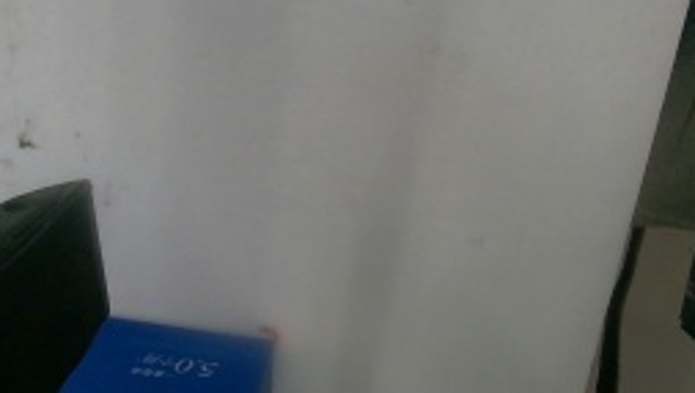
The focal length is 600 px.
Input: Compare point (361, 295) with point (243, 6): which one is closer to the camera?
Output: point (243, 6)
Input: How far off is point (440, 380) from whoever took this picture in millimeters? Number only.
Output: 274
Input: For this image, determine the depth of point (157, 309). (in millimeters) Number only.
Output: 272
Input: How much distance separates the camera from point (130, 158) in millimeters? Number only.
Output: 249
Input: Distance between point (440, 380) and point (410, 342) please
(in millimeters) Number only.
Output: 24
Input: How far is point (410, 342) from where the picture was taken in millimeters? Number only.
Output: 268
